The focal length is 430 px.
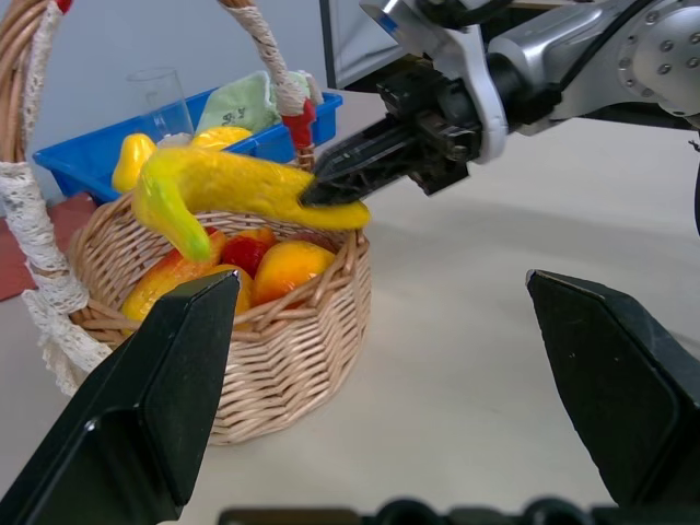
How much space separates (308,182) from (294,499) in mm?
180

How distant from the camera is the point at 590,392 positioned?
7.7 centimetres

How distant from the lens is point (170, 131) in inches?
23.59

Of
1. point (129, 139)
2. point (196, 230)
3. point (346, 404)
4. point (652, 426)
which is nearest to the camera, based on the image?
point (652, 426)

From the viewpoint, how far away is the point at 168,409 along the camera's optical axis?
0.065 m

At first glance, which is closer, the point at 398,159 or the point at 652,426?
the point at 652,426

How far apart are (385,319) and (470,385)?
8.6 centimetres

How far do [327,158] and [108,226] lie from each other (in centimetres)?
18.3

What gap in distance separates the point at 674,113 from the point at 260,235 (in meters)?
0.290

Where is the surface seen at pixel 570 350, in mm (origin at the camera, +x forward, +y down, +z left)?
(83, 17, -43)

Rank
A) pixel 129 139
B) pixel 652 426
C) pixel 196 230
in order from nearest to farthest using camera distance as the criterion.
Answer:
1. pixel 652 426
2. pixel 196 230
3. pixel 129 139

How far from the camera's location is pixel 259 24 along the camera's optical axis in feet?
0.807

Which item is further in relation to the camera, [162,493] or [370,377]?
[370,377]

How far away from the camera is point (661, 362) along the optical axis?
0.204 ft

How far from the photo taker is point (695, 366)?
62mm

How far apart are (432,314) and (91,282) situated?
0.249 metres

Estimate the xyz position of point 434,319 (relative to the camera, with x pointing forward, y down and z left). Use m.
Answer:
(0.341, 0.044, -0.068)

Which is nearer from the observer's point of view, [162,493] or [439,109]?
[162,493]

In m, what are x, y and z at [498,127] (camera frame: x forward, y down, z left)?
(0.217, -0.069, -0.075)

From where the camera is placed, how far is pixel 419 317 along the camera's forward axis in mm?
345

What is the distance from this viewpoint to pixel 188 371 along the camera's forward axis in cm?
7.2

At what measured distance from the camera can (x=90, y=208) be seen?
1.591 feet
